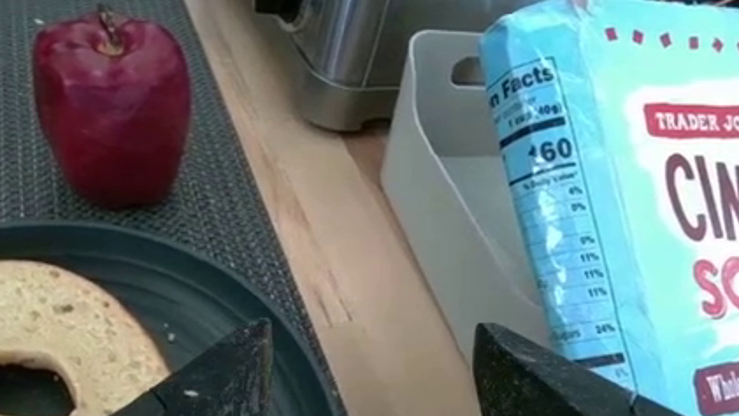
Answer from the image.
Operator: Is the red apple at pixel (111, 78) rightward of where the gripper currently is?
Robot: no
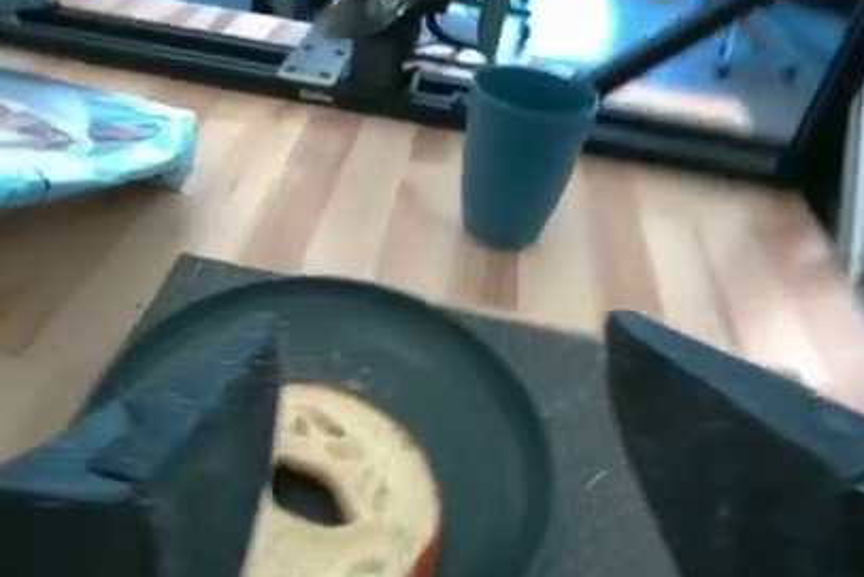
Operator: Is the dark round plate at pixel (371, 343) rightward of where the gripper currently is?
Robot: no
